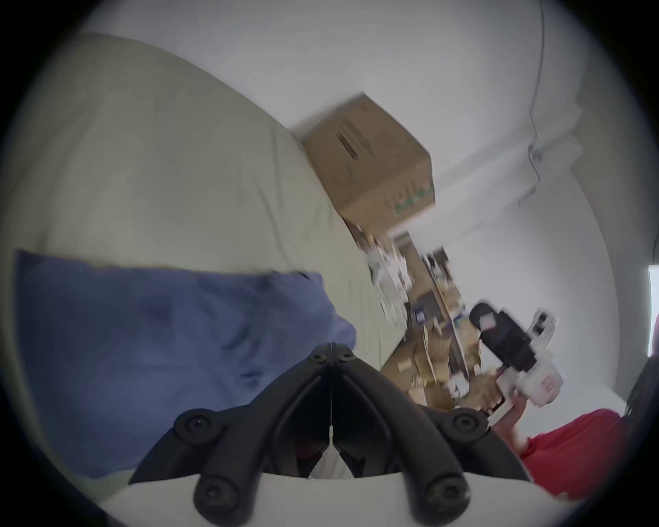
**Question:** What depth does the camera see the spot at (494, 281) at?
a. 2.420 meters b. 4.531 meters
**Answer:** a

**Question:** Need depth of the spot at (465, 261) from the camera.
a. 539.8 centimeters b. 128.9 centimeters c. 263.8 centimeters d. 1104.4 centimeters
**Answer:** c

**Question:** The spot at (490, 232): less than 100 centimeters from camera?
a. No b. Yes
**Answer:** a

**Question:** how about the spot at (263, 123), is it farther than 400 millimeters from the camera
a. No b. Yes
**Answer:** b

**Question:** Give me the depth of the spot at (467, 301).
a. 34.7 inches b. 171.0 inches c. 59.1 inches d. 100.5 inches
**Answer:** d

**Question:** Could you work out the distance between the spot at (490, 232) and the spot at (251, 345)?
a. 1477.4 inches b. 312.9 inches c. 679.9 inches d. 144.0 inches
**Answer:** d

